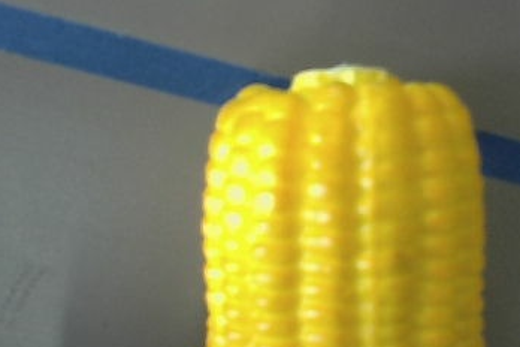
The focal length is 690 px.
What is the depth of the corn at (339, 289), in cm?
12.4
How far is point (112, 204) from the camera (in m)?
0.15
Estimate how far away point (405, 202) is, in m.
0.12
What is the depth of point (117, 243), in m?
0.15
